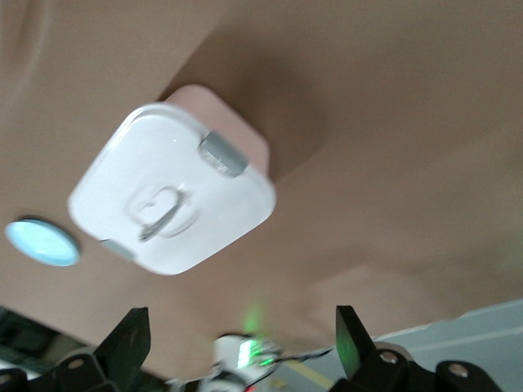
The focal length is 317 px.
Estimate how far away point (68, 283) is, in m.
1.044
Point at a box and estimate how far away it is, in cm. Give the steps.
Position in the image: (176, 188)
Edge pixels: (103, 147), (234, 241)
Apparent size = sqrt((234 - 103)**2 + (241 - 147)**2) = 161 px
True size ~ 23.9 cm
Distance from the camera = focal length * true size / apparent size = 317 * 23.9 / 161 = 47.1 cm
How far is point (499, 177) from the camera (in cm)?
54.1
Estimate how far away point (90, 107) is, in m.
0.570
